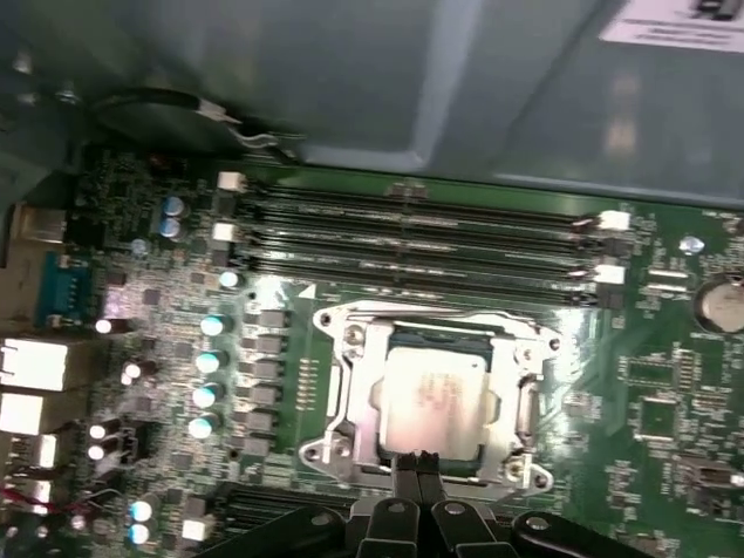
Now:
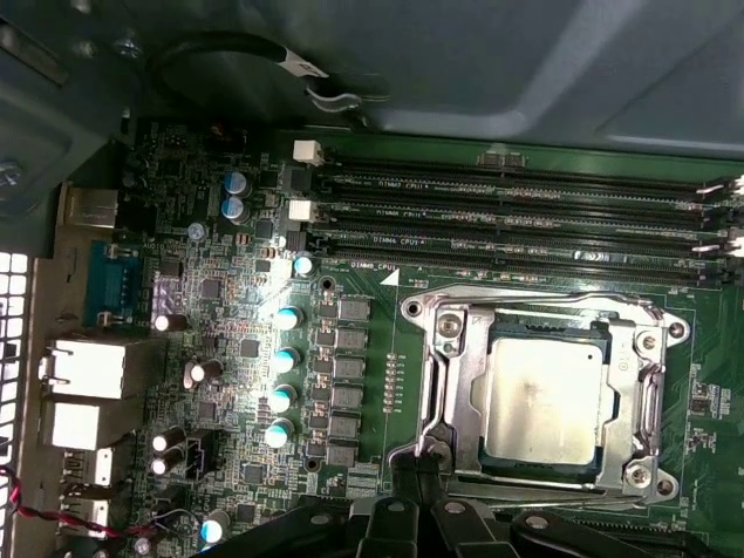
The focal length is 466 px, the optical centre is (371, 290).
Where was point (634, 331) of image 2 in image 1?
[515, 344]
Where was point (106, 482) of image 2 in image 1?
[49, 465]
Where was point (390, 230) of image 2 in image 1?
[307, 250]
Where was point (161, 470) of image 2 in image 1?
[99, 456]
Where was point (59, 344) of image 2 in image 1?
[7, 341]
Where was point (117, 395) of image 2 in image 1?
[59, 388]
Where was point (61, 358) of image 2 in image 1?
[9, 354]
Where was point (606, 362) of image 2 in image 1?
[488, 371]
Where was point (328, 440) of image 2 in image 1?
[248, 433]
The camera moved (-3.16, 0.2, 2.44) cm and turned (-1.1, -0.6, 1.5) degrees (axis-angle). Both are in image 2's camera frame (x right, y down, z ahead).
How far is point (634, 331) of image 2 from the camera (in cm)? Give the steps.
Match in image 1: (515, 344)
Lens distortion: small
With the camera's turn undone = (515, 344) rotated by (1.1, 0.6, -1.5) degrees = (521, 331)
Shift in x = 521 − 634 = -113 px
Pixels from centre = 521 − 371 = 150 px
Depth = (focal length × move right − pixels from centre × move ahead) / shift = (466 × (-3.16) − 150 × 2.44) / (-113) = (-1472.56 − 366) / (-113) = -1838.56 / (-113) = 16.3 cm
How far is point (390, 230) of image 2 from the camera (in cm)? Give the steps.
Match in image 1: (307, 250)
Lens distortion: small
With the camera's turn undone = (307, 250) rotated by (1.1, 0.6, -1.5) degrees = (311, 243)
Shift in x = 311 − 390 = -79 px
Pixels from centre = 311 − 371 = -60 px
Depth = (focal length × move right − pixels from centre × move ahead) / shift = (466 × (-3.16) − (-60) × 2.44) / (-79) = (-1472.56 − (-146.4)) / (-79) = -1326.16 / (-79) = 16.8 cm
